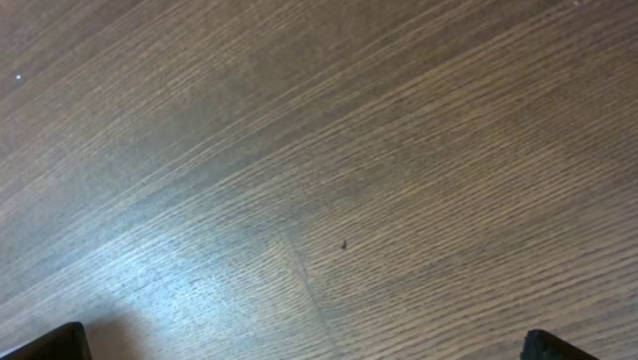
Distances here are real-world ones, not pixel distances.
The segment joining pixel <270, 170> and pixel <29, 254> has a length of 198 millimetres.
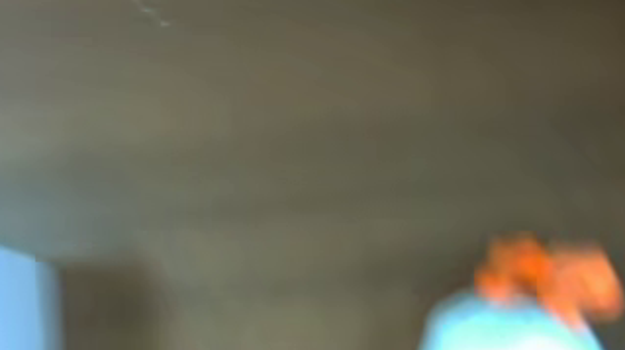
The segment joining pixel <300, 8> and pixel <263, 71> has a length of 46 millimetres.
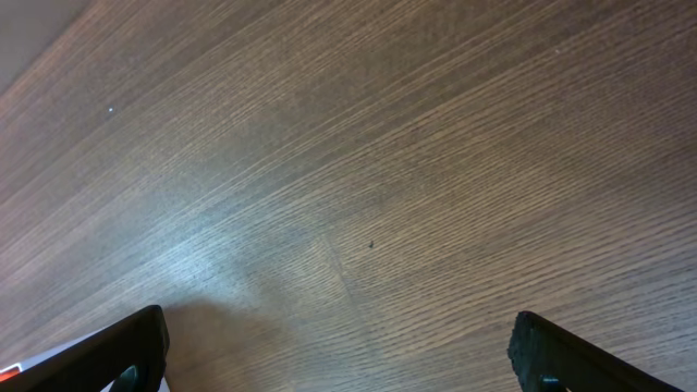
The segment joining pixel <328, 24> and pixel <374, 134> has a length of 85 millimetres.
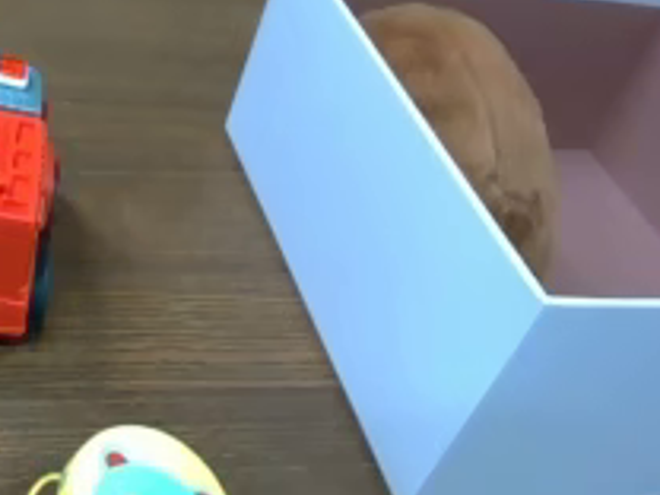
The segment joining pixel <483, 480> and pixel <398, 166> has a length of 94 millimetres.
